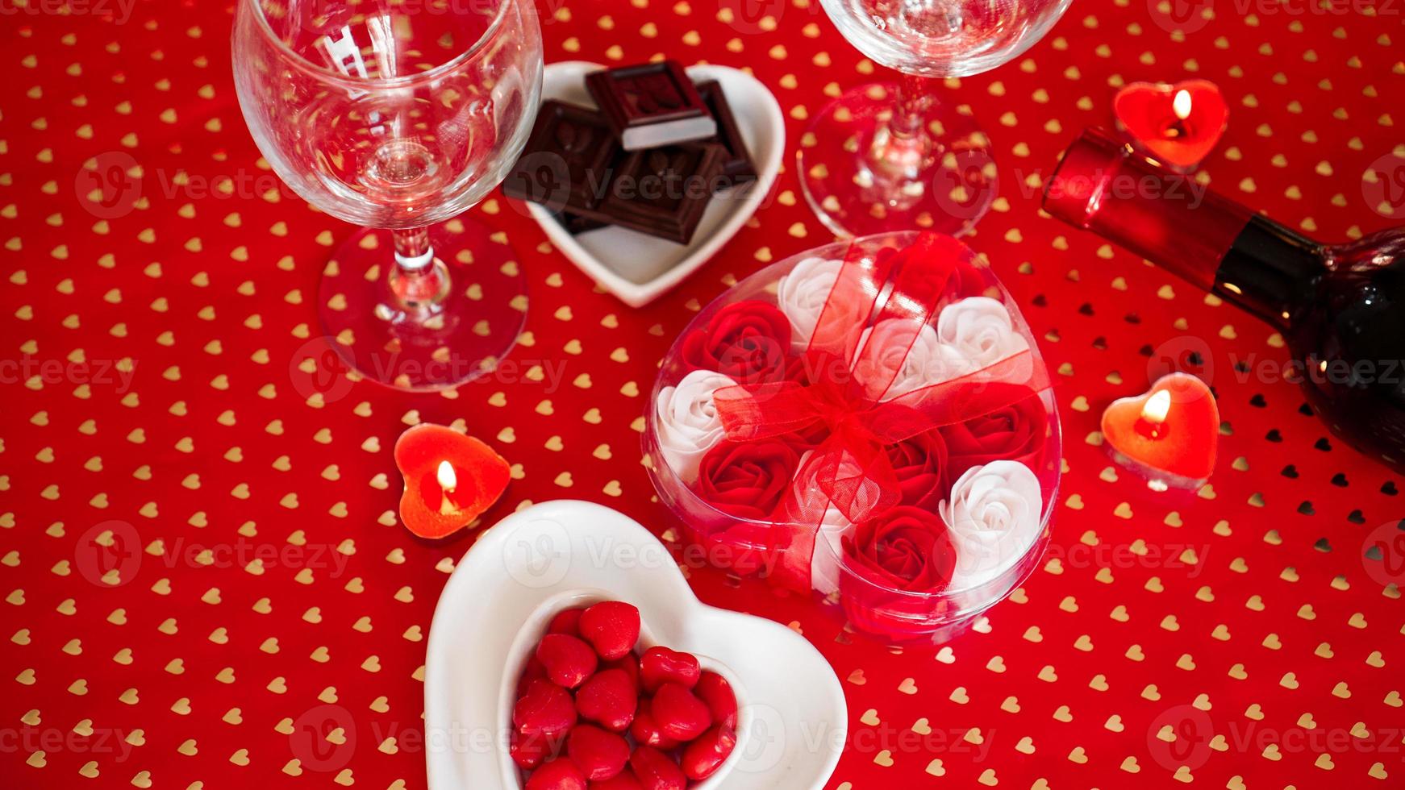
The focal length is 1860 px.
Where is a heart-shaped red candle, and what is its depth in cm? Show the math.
Position in the image: (1166, 430)
Edges: (1103, 420), (1219, 438)
Apparent size = √((1219 - 1103)² + (438 - 420)²) = 117 px
Physical size ≈ 4.2 cm
Depth = focal length · physical size / apparent size = 1860 · 4.2 / 117 = 66.8 cm
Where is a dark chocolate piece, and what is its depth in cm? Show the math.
Position in the image: (651, 106)
Edges: (586, 83), (715, 126)
Apparent size = √((715 - 586)² + (126 - 83)²) = 136 px
Physical size ≈ 5.0 cm
Depth = focal length · physical size / apparent size = 1860 · 5.0 / 136 = 68.4 cm
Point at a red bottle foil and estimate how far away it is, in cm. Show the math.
Position in the image: (1144, 206)
Edges: (1058, 166), (1228, 248)
Apparent size = √((1228 - 1058)² + (248 - 166)²) = 189 px
Physical size ≈ 6.0 cm
Depth = focal length · physical size / apparent size = 1860 · 6.0 / 189 = 59.0 cm
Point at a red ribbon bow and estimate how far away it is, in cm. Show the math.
Position in the image: (865, 390)
Edges: (772, 579), (963, 244)
Apparent size = √((963 - 772)² + (579 - 244)²) = 386 px
Physical size ≈ 12.7 cm
Depth = focal length · physical size / apparent size = 1860 · 12.7 / 386 = 61.2 cm
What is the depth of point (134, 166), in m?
0.70
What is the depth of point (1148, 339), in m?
0.69
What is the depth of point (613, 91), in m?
0.69
